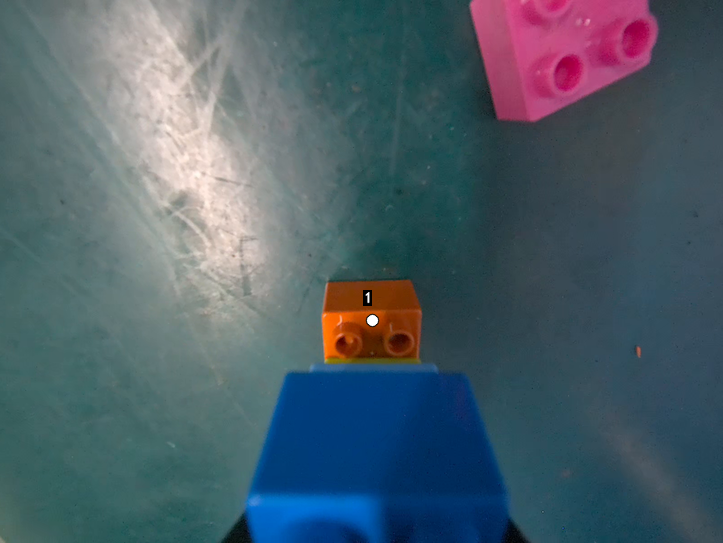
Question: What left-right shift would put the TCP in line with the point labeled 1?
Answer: left by 0.1 inches

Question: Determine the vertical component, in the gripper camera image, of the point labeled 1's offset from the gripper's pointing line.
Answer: up by 1.3 inches

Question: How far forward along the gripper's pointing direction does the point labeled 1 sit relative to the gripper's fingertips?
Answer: 0.5 inches

